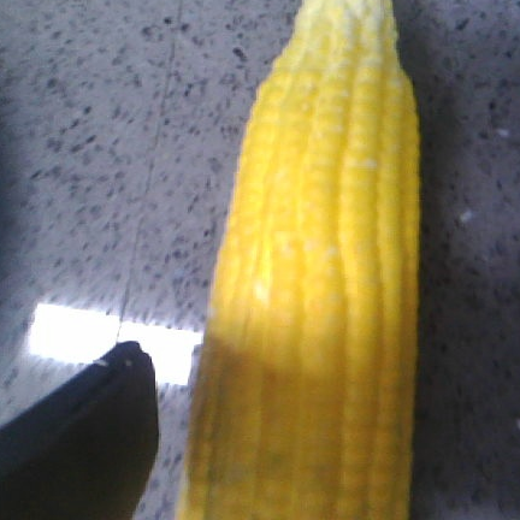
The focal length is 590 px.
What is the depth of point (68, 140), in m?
0.17
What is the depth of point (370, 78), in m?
0.13
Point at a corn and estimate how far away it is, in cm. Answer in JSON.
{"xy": [302, 429], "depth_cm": 11.6}
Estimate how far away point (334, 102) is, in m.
0.13
